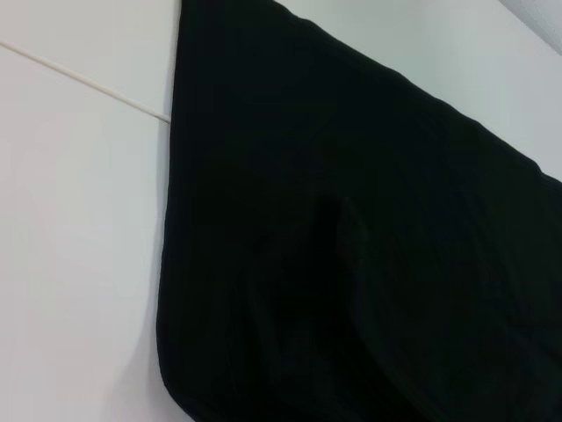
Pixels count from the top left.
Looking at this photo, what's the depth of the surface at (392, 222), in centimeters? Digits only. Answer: 37.5
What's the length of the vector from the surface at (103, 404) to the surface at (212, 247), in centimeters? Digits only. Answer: 9.1
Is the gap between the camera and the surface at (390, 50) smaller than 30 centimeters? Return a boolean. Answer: False
